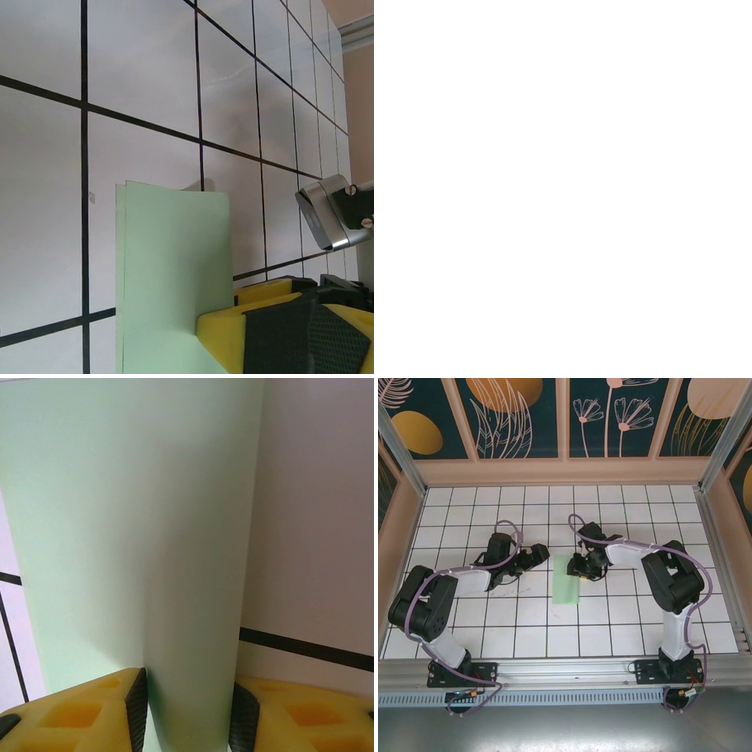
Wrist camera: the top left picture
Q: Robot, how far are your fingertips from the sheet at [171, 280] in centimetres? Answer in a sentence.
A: The fingertips are 10.2 centimeters from the sheet at [171, 280].
